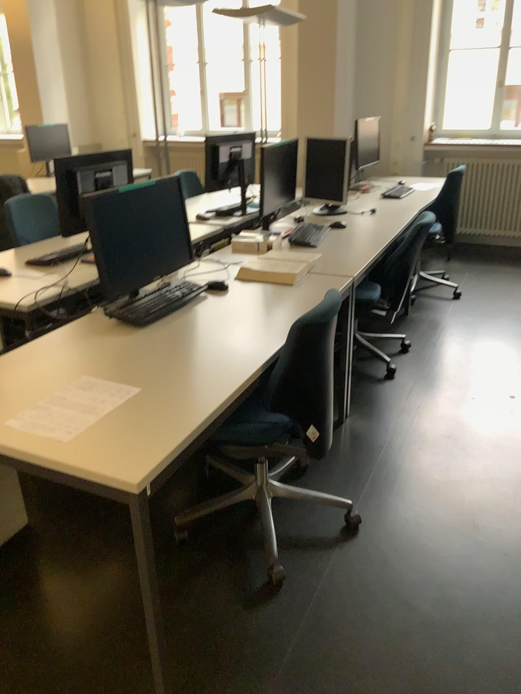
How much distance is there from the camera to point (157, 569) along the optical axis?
1.99m

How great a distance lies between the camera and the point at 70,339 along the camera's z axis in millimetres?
2041

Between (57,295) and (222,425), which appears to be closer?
(222,425)

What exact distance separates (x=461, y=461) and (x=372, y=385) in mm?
790

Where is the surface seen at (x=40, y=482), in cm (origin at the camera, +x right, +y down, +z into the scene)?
(-86, 57, 228)

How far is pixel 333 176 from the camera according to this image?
3945 mm

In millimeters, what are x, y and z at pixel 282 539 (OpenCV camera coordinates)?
(83, 730, 2107)

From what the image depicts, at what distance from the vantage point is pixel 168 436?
4.66ft

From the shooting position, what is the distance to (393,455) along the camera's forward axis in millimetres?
2590

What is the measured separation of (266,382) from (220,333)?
0.34 meters

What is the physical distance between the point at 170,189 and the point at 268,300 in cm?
59

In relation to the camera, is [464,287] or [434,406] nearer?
[434,406]

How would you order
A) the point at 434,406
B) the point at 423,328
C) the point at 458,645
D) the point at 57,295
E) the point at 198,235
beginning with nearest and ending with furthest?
the point at 458,645 → the point at 57,295 → the point at 434,406 → the point at 198,235 → the point at 423,328

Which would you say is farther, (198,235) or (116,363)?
(198,235)

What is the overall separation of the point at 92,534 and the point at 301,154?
2.72m

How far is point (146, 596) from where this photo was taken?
1446 millimetres

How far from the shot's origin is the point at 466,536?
2.09m

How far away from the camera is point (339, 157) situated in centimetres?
395

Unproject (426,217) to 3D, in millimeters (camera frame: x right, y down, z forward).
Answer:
(1153, -849, 4000)

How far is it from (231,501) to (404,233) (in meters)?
2.04

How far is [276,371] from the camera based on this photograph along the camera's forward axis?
1779 millimetres

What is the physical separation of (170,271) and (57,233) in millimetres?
1636

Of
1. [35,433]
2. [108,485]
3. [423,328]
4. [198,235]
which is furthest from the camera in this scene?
[423,328]
